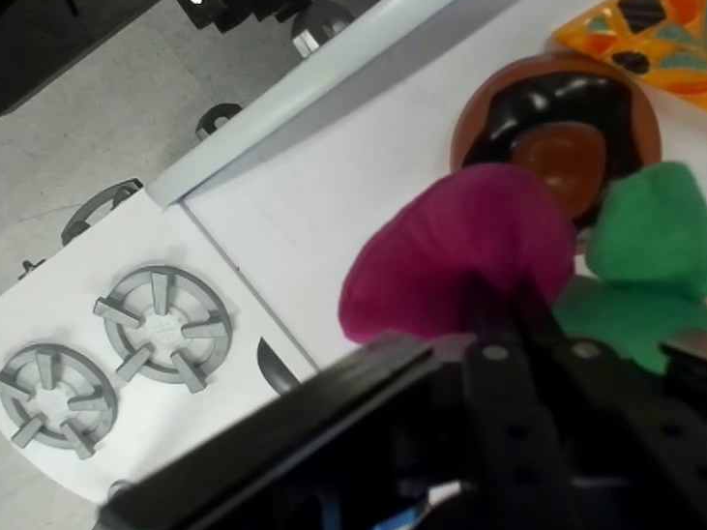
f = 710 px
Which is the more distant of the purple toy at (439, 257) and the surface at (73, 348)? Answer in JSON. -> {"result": "surface at (73, 348)"}
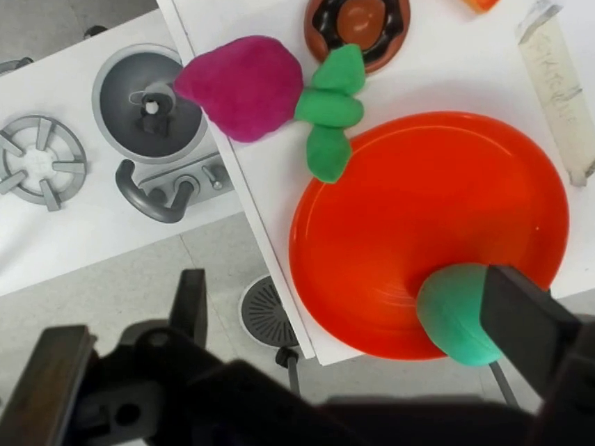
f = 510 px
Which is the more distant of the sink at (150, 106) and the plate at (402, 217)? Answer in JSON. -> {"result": "sink"}
